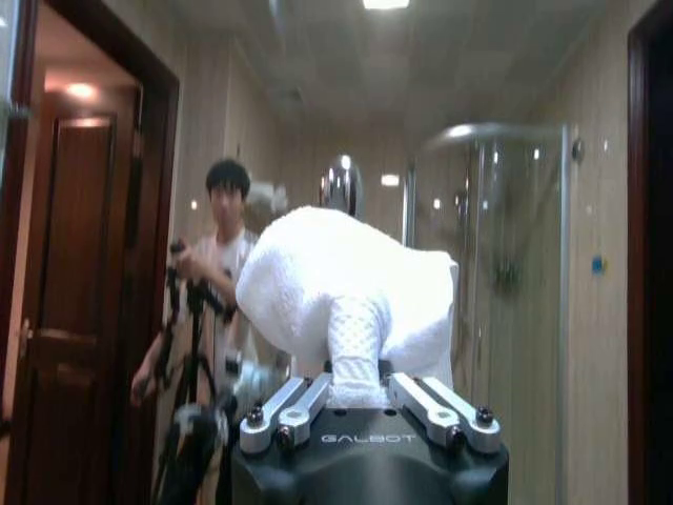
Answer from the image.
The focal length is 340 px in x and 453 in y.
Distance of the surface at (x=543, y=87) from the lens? approx. 218.4 centimetres
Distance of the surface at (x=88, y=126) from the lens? approx. 182.5 centimetres
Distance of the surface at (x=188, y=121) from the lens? approx. 190.3 centimetres
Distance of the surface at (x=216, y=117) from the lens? approx. 188.5 centimetres
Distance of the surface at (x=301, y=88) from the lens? approx. 232.1 centimetres
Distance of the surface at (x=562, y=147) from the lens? approx. 188.4 centimetres
